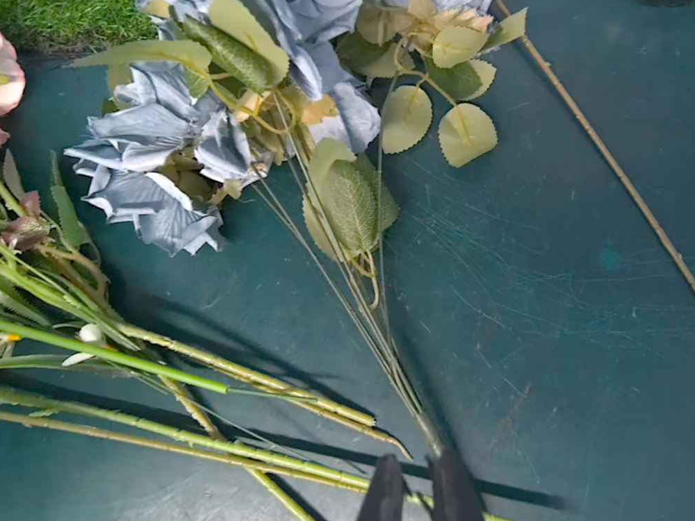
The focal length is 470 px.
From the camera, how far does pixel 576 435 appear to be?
0.259 meters

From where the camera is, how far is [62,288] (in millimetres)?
309

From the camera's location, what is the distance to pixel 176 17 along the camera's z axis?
0.736ft

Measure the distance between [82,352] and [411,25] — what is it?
0.869 ft

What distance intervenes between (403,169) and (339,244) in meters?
0.070

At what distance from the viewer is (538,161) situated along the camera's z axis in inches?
11.50

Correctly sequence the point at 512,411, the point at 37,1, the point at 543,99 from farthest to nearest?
the point at 37,1 > the point at 543,99 > the point at 512,411

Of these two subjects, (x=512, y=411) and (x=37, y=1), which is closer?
(x=512, y=411)

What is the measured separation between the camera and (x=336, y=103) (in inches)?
10.99

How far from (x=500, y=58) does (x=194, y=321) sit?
0.264 m

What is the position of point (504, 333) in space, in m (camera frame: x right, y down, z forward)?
(0.097, 0.041, 0.277)

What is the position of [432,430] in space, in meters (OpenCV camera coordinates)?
(0.050, 0.089, 0.268)

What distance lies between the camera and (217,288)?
31.7cm

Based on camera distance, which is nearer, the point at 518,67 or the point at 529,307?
the point at 529,307

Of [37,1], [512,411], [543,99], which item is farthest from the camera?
[37,1]

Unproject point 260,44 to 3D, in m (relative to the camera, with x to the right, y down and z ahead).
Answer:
(-0.037, -0.089, 0.206)

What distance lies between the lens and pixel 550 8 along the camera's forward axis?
310mm

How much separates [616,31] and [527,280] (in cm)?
17.9

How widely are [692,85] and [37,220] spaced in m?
0.437

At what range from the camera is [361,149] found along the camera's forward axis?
0.295 meters

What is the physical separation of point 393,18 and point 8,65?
266 mm

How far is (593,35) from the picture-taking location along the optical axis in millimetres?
301

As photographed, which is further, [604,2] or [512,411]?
[604,2]
